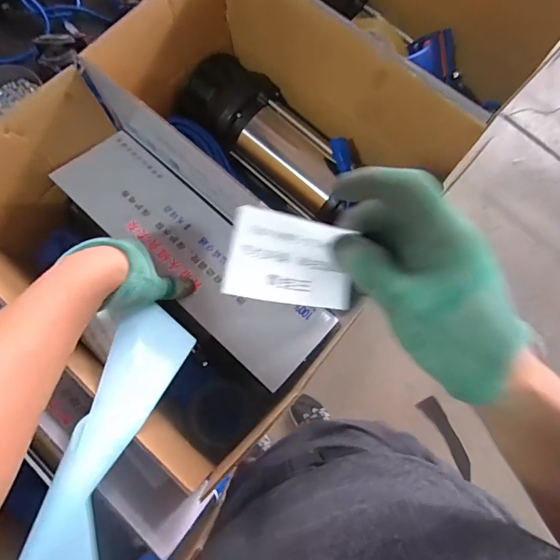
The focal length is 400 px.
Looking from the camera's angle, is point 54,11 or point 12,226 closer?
point 12,226

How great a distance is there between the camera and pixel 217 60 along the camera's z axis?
60.1 cm

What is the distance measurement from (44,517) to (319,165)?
50.2 cm

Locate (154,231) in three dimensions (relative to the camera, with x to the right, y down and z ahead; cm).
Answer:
(-15.6, -6.0, 49.1)

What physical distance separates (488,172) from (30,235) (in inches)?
69.08

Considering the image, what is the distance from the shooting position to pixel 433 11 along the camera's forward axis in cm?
60.8

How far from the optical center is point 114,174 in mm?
513

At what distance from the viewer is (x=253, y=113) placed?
1.894 feet

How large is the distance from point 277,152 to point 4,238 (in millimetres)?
383

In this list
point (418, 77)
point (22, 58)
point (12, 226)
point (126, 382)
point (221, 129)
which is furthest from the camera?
point (22, 58)

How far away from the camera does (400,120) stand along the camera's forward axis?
488 millimetres

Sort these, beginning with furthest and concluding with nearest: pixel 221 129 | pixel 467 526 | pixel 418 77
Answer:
pixel 221 129 > pixel 418 77 > pixel 467 526

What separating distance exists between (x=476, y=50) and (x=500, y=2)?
0.223 feet

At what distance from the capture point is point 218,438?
1.563 feet

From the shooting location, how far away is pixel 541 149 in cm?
149.4

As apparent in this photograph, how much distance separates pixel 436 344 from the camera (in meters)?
0.22

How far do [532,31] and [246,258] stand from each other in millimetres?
535

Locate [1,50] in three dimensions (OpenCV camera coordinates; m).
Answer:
(-0.552, -0.454, 0.787)

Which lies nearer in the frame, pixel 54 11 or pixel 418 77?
pixel 418 77

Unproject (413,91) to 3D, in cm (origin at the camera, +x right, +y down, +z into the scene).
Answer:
(15.0, -21.2, 44.6)

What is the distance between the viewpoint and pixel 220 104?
0.56 m

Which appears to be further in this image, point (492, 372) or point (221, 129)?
point (221, 129)

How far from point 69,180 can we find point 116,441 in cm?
33.9
